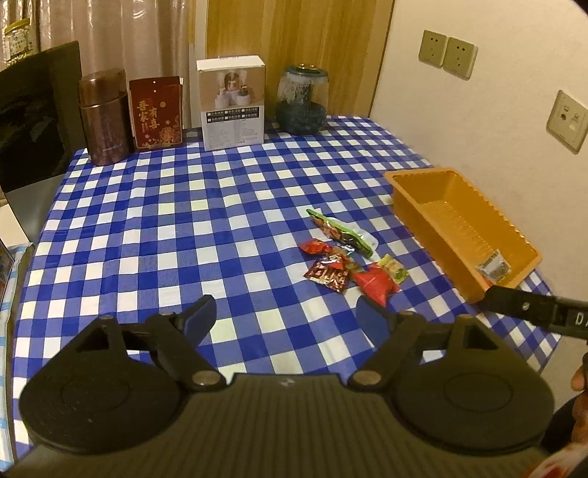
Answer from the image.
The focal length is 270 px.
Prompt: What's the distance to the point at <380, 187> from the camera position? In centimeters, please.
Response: That's 50.8 centimeters.

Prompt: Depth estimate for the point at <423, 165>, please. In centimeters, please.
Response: Estimated at 60.4 centimeters.

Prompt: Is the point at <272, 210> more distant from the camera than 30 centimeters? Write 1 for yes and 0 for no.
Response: 1

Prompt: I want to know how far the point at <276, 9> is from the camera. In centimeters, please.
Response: 48.2 centimeters from the camera.

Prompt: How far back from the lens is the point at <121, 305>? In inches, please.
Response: Estimated at 10.9 inches.

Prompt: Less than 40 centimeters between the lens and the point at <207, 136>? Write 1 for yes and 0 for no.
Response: 0

